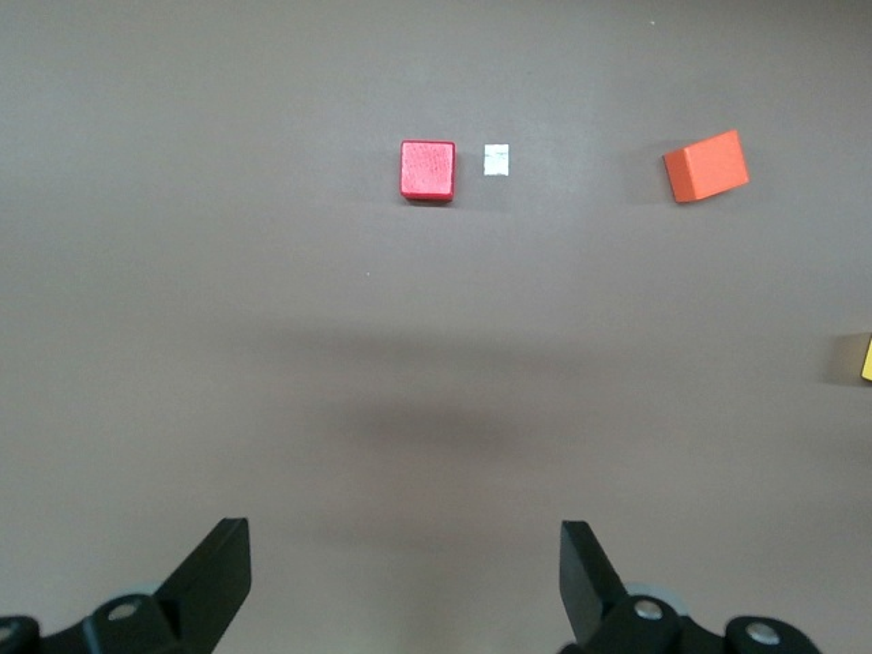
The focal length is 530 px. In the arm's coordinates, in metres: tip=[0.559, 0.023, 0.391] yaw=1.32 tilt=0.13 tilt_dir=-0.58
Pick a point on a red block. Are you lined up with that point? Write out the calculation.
Red block: pixel (425, 160)
Spot straight below the gripper: (445, 313)
Offset right in the picture ≈ -0.014 m
Offset up in the picture ≈ 0.151 m
Picture right, in the arm's axes = (cos(yaw), sin(yaw)) = (cos(1.32), sin(1.32)) = (0.248, 0.969)
Picture up, in the arm's axes = (-sin(yaw), cos(yaw)) = (-0.969, 0.248)
Move = offset right × picture right + offset up × picture up = -0.014 × (0.248, 0.969) + 0.151 × (-0.969, 0.248) = (-0.150, 0.024) m
New position = tip + move = (0.559, 0.023) + (-0.150, 0.024) = (0.409, 0.047) m
Distance to move = √((-0.150)² + 0.024²) = 0.152 m
Lined up (within 0.02 m)? 0.152 ≥ 0.02, so no
